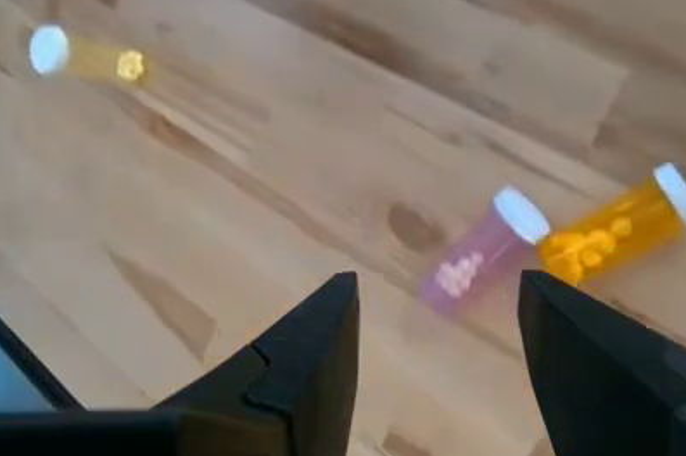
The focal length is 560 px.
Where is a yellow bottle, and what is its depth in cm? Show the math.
Pixel: (657, 211)
Opposite edges: (608, 206), (634, 259)
Size in pixels = √((634 − 608)² + (259 − 206)²) = 59 px
Real size ≈ 2.3 cm
Depth = focal length × real size ÷ size in pixels = 560 × 2.3 ÷ 59 = 21.8 cm
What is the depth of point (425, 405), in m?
0.278
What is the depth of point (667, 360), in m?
0.069
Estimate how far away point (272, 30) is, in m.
0.313
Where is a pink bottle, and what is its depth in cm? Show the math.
Pixel: (489, 254)
Opposite edges: (463, 238), (505, 274)
Size in pixels = √((505 − 463)² + (274 − 238)²) = 55 px
Real size ≈ 2.5 cm
Depth = focal length × real size ÷ size in pixels = 560 × 2.5 ÷ 55 = 25.5 cm
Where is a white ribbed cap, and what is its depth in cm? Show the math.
Pixel: (47, 40)
Opposite edges: (49, 25), (49, 73)
Size in pixels = 73 − 25 = 48 px
Real size ≈ 2.8 cm
Depth = focal length × real size ÷ size in pixels = 560 × 2.8 ÷ 48 = 32.7 cm
